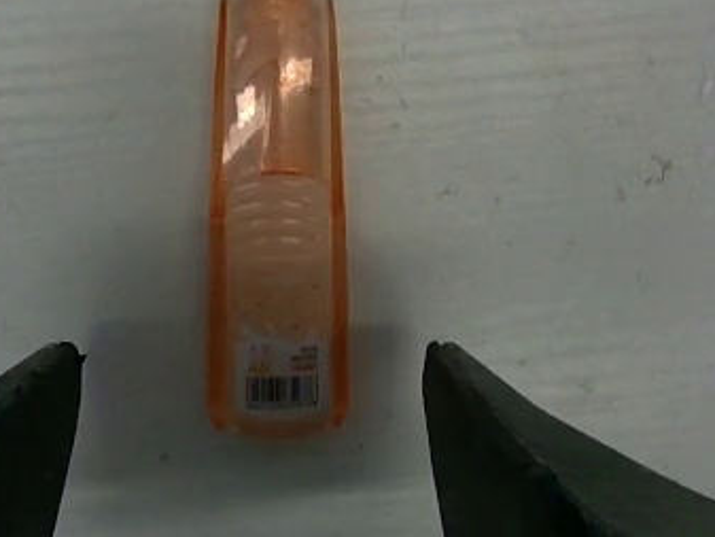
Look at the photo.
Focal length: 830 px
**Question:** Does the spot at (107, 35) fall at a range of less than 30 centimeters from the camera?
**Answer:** yes

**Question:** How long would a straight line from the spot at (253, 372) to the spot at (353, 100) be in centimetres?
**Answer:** approx. 5 centimeters

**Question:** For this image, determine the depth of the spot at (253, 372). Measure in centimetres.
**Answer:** approx. 15 centimeters

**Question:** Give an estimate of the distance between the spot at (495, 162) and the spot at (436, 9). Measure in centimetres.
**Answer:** approx. 3 centimeters

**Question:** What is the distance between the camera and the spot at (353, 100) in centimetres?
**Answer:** approx. 16 centimeters

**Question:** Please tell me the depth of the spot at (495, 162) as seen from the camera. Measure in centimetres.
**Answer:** approx. 16 centimeters

